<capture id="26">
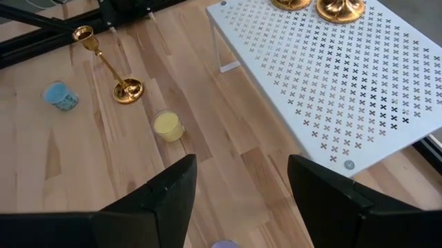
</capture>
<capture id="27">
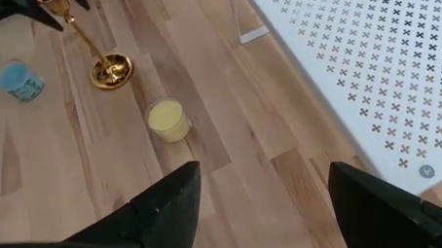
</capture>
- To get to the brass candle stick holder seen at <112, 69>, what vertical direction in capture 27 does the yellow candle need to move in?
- Up
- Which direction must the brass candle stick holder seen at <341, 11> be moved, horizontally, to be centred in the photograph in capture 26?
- Left
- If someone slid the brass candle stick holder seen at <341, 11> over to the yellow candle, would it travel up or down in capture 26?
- Down
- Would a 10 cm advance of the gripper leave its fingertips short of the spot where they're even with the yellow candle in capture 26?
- Yep
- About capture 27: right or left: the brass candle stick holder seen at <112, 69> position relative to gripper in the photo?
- Left
